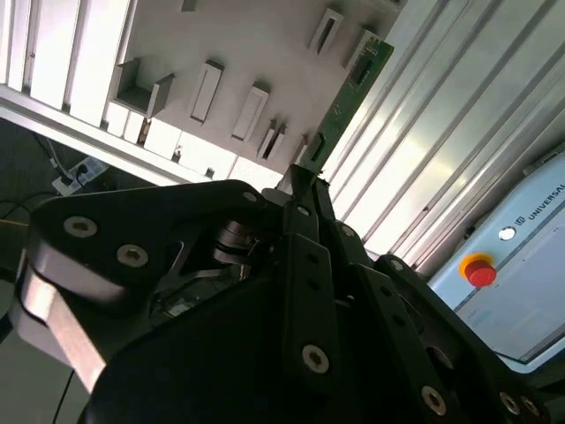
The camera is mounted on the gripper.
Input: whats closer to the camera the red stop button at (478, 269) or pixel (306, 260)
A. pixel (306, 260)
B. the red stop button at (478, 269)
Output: A. pixel (306, 260)
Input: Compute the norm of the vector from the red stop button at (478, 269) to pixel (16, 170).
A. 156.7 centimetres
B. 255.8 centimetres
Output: A. 156.7 centimetres
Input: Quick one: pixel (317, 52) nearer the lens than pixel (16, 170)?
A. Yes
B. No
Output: A. Yes
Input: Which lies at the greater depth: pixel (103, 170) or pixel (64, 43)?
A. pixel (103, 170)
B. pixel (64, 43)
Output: A. pixel (103, 170)
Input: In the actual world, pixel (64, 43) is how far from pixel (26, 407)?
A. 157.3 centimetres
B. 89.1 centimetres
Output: A. 157.3 centimetres
